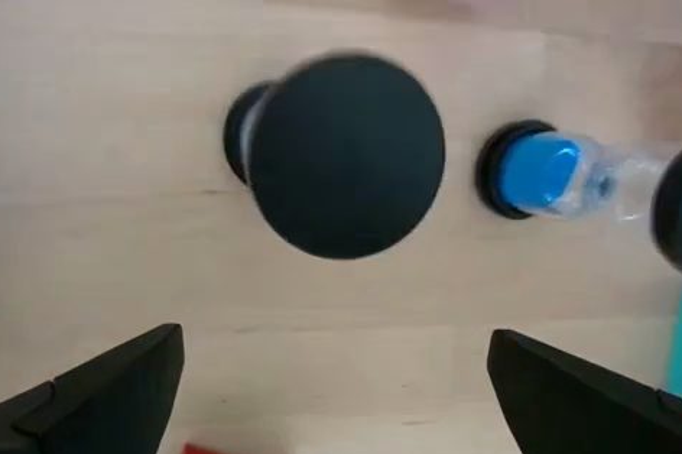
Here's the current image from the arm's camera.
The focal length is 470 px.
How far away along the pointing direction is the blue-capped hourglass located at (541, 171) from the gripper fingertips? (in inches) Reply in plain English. Close to 4.0 inches.
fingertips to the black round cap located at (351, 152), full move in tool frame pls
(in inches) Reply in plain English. Go 0.1 inches right, 1.7 inches up and 0.2 inches forward.
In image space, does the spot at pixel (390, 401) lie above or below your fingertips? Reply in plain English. The spot at pixel (390, 401) appears below the fingertips in the frame.
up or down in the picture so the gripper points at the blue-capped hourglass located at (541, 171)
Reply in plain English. The answer is up.
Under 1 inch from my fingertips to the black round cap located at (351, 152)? No.
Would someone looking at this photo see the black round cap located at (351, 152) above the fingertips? Yes.
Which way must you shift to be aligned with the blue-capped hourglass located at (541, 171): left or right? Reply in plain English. Going by the photo, right.
